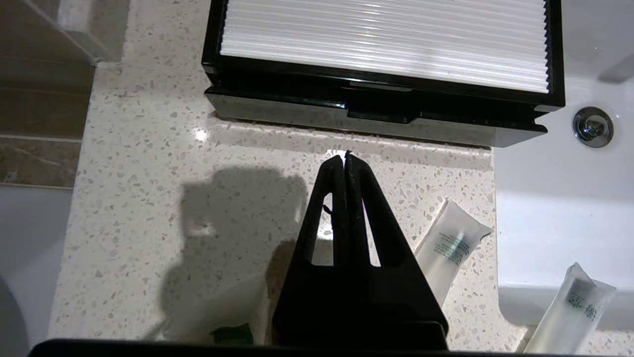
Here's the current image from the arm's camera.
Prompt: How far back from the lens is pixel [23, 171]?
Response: 47.4 centimeters

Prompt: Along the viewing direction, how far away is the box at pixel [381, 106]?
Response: 19.9 centimeters

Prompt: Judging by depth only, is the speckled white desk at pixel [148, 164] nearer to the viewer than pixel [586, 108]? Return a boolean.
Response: true

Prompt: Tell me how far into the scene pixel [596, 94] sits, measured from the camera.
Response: 45.2 centimeters

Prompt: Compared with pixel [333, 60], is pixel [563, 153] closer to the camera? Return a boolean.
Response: false

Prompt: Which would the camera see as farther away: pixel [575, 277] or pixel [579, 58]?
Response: pixel [579, 58]

